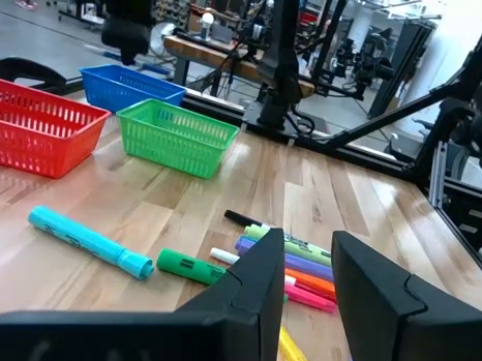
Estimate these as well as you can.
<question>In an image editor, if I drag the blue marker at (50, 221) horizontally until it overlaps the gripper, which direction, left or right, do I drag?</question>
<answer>right</answer>
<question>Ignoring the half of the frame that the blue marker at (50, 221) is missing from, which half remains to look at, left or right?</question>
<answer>left</answer>
